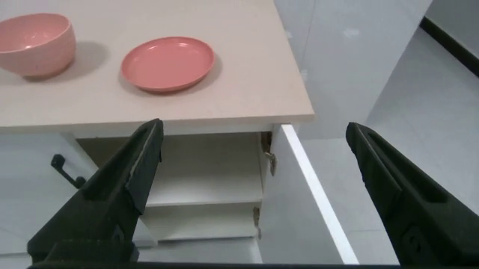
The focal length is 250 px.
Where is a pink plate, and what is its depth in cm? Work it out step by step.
Position in the image: (168, 63)
Opposite edges: (121, 65), (212, 65)
Apparent size = 212 - 121 = 91 px
Actual size: about 16.4 cm
Distance from the camera = focal length * actual size / apparent size = 250 * 16.4 / 91 = 45.1 cm
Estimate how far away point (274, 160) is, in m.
0.474
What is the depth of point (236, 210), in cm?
93.5
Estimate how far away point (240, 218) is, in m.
0.918
